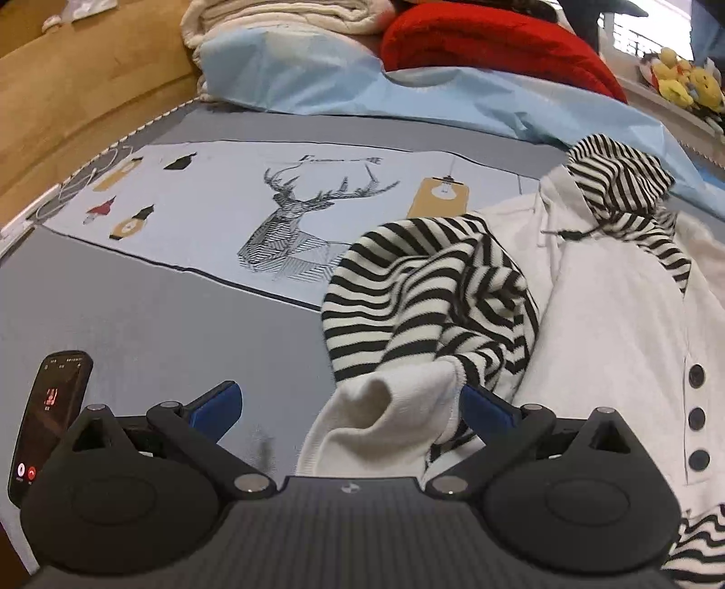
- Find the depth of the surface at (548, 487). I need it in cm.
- The camera is 5.2 centimeters from the surface at (548, 487).
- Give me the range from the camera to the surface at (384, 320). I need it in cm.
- Estimated at 25.1 centimeters.
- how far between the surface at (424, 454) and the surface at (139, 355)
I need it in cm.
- It comes to 26.7 centimeters.
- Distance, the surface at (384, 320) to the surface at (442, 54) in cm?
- Just about 68.4 centimeters.
